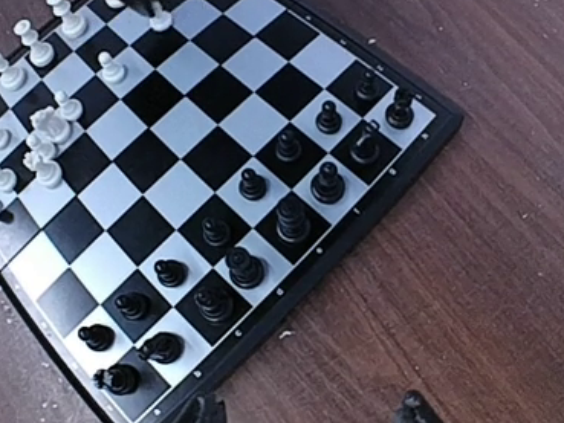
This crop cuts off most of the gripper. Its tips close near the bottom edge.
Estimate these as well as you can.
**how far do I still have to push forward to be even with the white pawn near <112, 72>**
266 mm

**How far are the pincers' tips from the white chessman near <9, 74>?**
340 mm

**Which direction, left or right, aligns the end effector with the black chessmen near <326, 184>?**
right

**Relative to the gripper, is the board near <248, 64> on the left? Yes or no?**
yes

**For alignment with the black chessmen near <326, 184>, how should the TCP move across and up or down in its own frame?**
right: 13 mm, down: 47 mm

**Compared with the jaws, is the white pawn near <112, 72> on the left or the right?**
left

